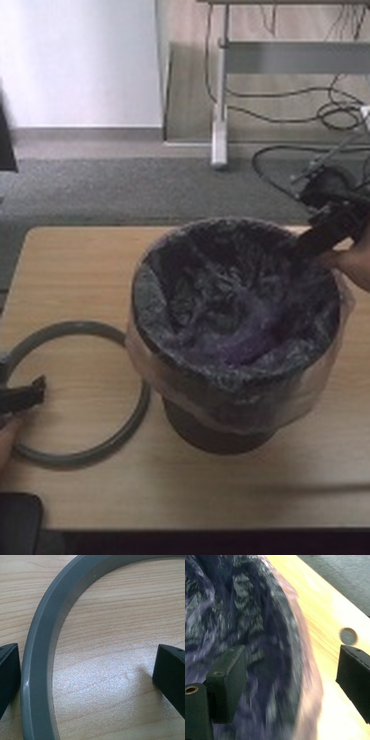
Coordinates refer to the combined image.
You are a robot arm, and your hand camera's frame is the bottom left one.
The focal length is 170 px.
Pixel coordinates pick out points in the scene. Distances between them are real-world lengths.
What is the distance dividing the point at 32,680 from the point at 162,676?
0.211 ft

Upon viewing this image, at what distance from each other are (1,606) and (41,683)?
0.262 ft

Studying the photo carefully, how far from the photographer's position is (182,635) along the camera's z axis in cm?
12.6

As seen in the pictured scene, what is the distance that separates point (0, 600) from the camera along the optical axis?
12.3 cm

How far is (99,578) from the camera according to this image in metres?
0.144

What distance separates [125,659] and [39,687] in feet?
0.198

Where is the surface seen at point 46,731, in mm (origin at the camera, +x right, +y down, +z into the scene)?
(-19, 35, 67)

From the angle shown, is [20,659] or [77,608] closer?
[20,659]

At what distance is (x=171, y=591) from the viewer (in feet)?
0.479

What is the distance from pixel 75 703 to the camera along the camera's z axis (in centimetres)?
9.6

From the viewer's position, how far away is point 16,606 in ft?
0.401

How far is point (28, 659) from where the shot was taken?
0.256 feet

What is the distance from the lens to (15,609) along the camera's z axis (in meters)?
0.121

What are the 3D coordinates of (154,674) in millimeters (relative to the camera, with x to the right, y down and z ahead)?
(37, 17, 106)

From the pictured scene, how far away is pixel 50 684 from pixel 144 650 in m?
0.067

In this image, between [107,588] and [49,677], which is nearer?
[49,677]
